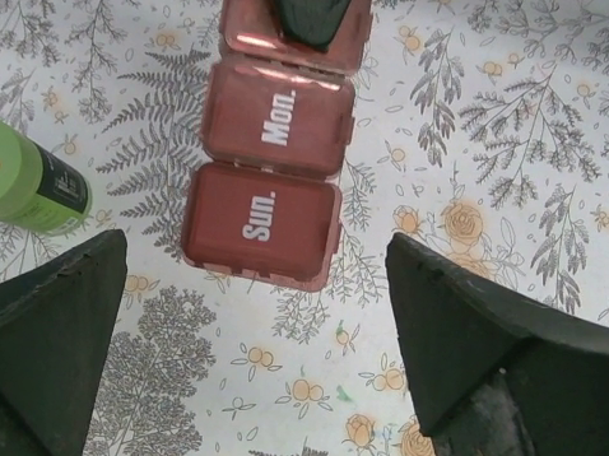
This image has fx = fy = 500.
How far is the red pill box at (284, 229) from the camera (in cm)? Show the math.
Actual size ≈ 4.0 cm
Opposite edges: (187, 210), (338, 240)
Size in the image = √((338 − 187)² + (240 − 210)²) = 154 px
Depth = focal length × actual size / size in the image = 500 × 4.0 / 154 = 13.0 cm
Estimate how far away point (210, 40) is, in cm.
37.8
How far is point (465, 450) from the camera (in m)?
0.093
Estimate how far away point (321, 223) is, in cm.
12.6
